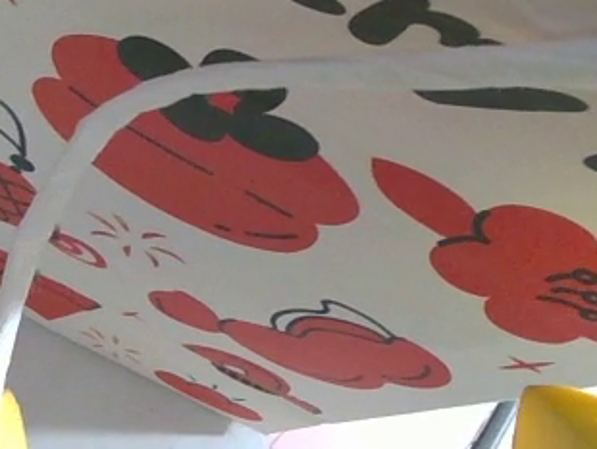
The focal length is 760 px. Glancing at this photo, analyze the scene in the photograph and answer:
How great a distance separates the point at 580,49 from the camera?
68mm

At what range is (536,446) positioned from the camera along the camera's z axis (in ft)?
0.300

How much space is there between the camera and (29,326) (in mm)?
282

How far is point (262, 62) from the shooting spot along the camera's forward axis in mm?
93

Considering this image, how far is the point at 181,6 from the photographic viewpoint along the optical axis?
89 millimetres

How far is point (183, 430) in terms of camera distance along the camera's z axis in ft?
0.968

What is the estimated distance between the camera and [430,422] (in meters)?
0.336

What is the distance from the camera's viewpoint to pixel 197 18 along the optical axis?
0.090 m
